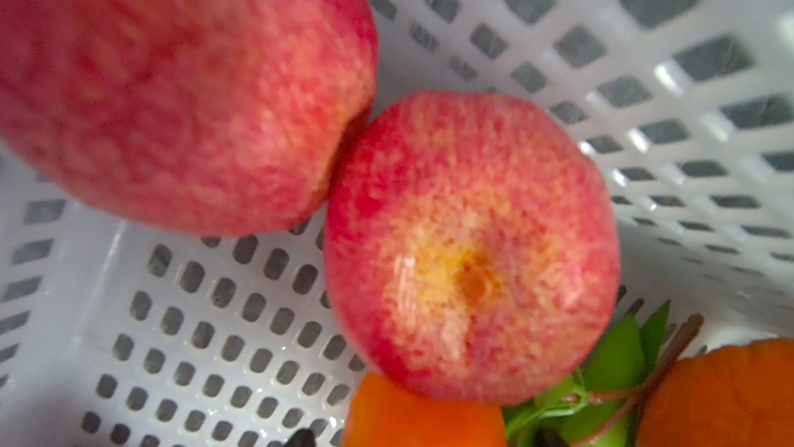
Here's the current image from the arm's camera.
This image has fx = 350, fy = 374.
[request] To grasp the red apple at [472, 240], what opening width is needed (centimetres)?
[reply] 4.8 centimeters
[request] Work out how far the white basket at [118, 341] is from the red apple at [472, 240]. Measure in centimetres.
[reply] 11.9 centimeters
